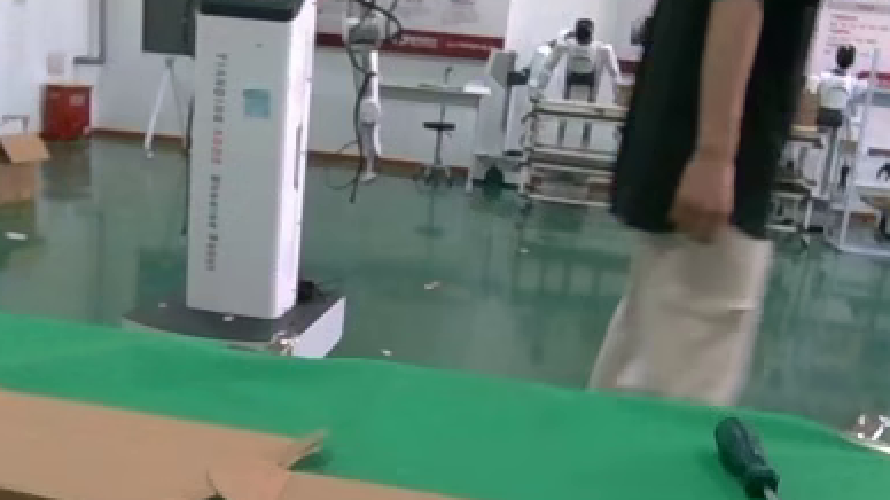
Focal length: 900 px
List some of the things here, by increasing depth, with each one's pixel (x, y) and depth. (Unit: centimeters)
1. white humanoid robot: [586, 60], 603.9 cm
2. white metal shelf: [574, 170], 623.9 cm
3. red box: [67, 108], 682.1 cm

